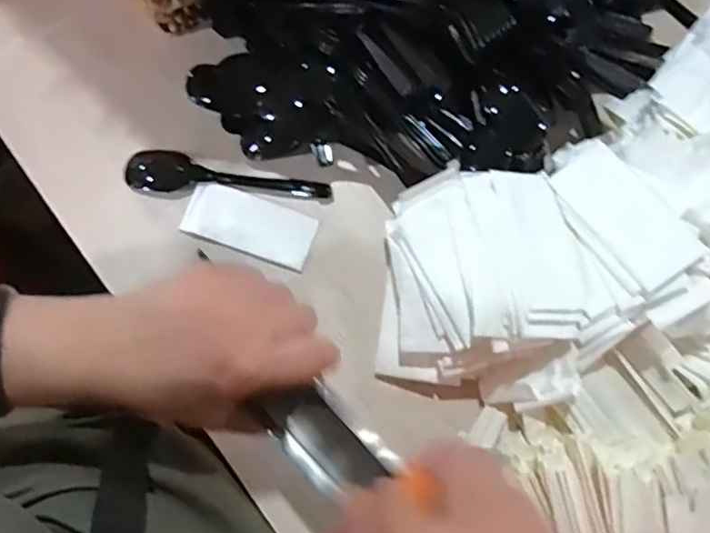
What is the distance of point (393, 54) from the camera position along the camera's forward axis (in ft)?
1.38

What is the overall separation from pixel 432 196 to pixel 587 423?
181mm

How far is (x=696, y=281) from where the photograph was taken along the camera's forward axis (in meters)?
0.37

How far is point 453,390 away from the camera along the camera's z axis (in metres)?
0.41

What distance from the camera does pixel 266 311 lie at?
31.5 centimetres

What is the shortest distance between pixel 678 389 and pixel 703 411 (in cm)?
1.9

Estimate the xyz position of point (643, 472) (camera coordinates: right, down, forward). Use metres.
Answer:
(0.179, 0.128, 0.368)

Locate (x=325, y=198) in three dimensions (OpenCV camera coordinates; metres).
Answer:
(-0.023, -0.051, 0.446)

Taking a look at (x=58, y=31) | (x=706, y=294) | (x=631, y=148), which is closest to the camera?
(x=706, y=294)

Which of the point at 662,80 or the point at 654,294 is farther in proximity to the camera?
the point at 662,80

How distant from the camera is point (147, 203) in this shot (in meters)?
0.44

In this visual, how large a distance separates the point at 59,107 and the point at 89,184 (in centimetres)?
6.7

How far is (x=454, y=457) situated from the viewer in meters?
0.28

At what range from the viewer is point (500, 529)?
0.26 meters

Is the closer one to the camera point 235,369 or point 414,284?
point 235,369

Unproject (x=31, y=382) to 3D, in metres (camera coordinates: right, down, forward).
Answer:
(-0.161, 0.057, 0.291)

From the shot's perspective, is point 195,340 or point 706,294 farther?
point 706,294

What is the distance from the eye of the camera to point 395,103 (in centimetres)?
42.3

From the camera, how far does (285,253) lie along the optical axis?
0.44 metres

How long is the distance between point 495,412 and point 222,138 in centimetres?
28.2

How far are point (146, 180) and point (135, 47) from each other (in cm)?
10.4

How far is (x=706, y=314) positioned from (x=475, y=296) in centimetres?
14.6

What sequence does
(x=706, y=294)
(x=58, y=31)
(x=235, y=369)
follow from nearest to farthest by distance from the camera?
1. (x=235, y=369)
2. (x=706, y=294)
3. (x=58, y=31)
